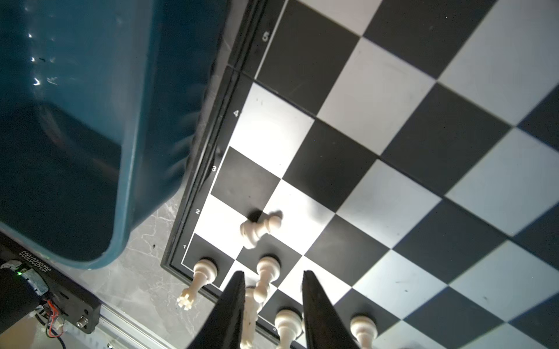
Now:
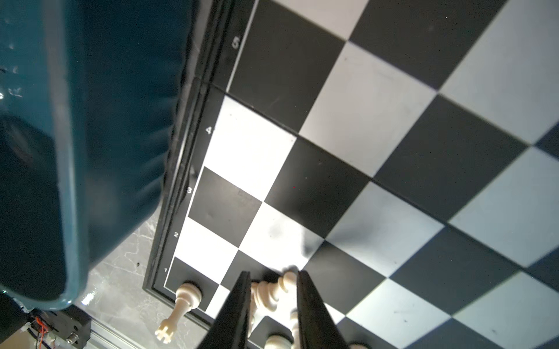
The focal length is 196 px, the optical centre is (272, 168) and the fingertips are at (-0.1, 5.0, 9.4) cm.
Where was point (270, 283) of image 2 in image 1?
[282, 257]
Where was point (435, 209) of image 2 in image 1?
[434, 183]
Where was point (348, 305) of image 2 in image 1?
[354, 277]
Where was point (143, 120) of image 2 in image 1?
[181, 102]
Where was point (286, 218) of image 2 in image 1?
[301, 194]
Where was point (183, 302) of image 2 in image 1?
[201, 275]
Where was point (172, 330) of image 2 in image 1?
[193, 298]
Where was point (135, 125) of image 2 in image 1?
[175, 105]
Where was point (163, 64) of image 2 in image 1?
[201, 54]
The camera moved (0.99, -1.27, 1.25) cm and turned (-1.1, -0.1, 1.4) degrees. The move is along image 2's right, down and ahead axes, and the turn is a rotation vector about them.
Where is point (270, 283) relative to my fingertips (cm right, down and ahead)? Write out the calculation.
Same point in image 1: (282, 257)
Lens distortion: small
Without the rotation = (282, 257) rotated by (1.1, 0.1, -1.4) degrees = (284, 252)
Disparity in y = 252 - 283 = -31 px
Pixels from centre = 252 - 168 = 84 px
Depth = (focal length * move down - pixels from centre * move ahead) / disparity = (196 * (-1.27) - 84 * 1.25) / (-31) = (-248.92 - 105) / (-31) = -353.92 / (-31) = 11.4 cm
Right of the camera: about -0.2 cm
Down from the camera: about 6.3 cm
Offset = (right, down, depth) - fingertips = (-0.2, 6.3, 11.4) - (-0.1, 5.0, 9.4) = (-0.1, 1.3, 2.0) cm
Between the fingers? no
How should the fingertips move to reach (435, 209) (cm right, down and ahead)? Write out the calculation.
Same point in image 1: (434, 183)
Lens distortion: small
Without the rotation = (434, 183) rotated by (1.1, 0.1, -1.4) degrees = (435, 175)
Disparity in y = 175 - 209 = -34 px
Pixels from centre = 175 - 168 = 7 px
Depth = (focal length * move down - pixels from centre * move ahead) / disparity = (196 * (-1.27) - 7 * 1.25) / (-34) = (-248.92 - 8.75) / (-34) = -257.67 / (-34) = 7.6 cm
Right of the camera = (x - centre x) * depth / focal length = (435 - 272) * 7.6 / 196 = 6.3 cm
Down from the camera = (y - centre y) * depth / focal length = (209 - 168) * 7.6 / 196 = 1.6 cm
Offset = (right, down, depth) - fingertips = (6.3, 1.6, 7.6) - (-0.1, 5.0, 9.4) = (6.4, -3.4, -1.8) cm
Between the fingers? no
